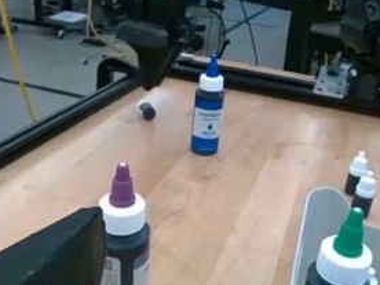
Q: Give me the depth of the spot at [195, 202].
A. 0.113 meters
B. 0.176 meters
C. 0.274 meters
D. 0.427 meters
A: D. 0.427 meters
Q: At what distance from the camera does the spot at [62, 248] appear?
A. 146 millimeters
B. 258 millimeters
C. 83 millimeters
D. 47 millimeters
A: C. 83 millimeters
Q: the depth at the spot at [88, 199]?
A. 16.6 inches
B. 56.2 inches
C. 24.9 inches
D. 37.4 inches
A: A. 16.6 inches
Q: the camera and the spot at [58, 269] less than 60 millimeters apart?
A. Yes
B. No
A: B. No
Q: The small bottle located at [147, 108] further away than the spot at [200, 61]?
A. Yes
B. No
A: B. No
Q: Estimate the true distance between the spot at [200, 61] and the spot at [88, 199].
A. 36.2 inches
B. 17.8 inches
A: B. 17.8 inches
